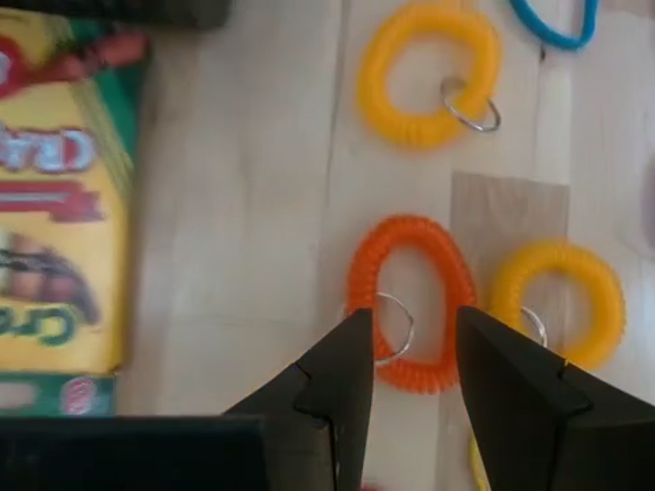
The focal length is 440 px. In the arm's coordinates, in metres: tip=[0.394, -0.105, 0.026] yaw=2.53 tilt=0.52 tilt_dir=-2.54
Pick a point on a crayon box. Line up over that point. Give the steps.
Crayon box: at (22, 233)
Where the gripper would land: (389, 323)
Offset right in the picture ≈ -0.103 m
Offset up in the picture ≈ 0.024 m
Picture right, in the arm's axes = (cos(yaw), sin(yaw)) = (cos(2.53), sin(2.53)) = (-0.819, 0.574)
Picture up, in the arm's axes = (-sin(yaw), cos(yaw)) = (-0.574, -0.819)
Move = offset right · picture right + offset up · picture up = -0.103 · (-0.819, 0.574) + 0.024 · (-0.574, -0.819) = (0.071, -0.079) m
Target = tip + move = (0.394, -0.105) + (0.071, -0.079) = (0.465, -0.184) m
Length of the move = √(0.071² + (-0.079)²) = 0.106 m
Already lined up (within 0.02 m)? 0.106 ≥ 0.02, so no
